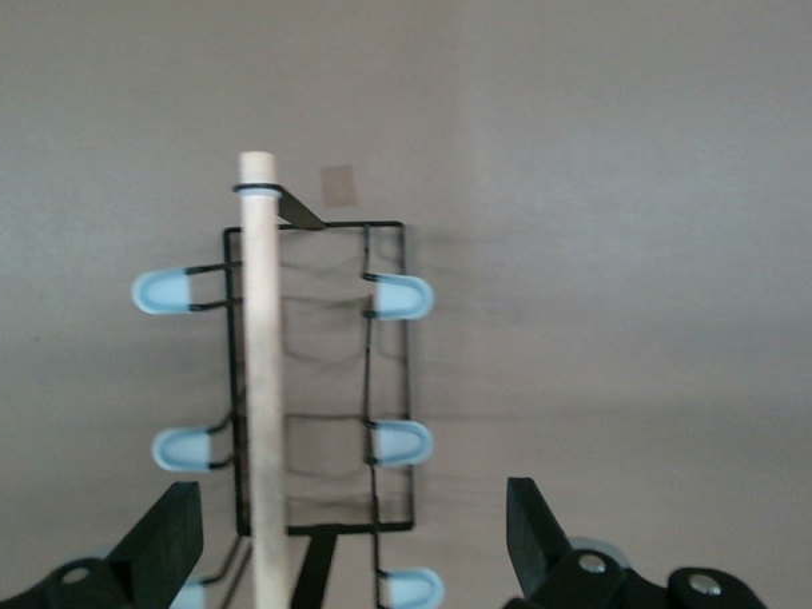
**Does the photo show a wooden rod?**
yes

